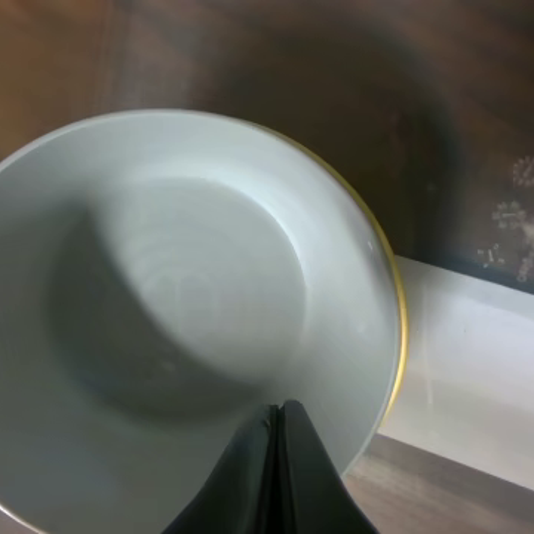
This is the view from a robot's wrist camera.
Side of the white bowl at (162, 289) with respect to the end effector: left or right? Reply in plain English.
To grasp the white bowl at (162, 289), the jaws have to slide left.
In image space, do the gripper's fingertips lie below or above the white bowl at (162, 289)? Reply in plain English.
In the image, the gripper's fingertips are below the white bowl at (162, 289).
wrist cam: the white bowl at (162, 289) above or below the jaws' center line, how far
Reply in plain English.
The up/down move of the end effector in its own frame that lines it up with the white bowl at (162, 289) is 0.5 centimetres up.
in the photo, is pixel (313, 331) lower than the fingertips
No.
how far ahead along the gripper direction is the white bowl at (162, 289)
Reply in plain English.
In the gripper's forward direction, the gap from the tips to the white bowl at (162, 289) measures 5.5 centimetres.
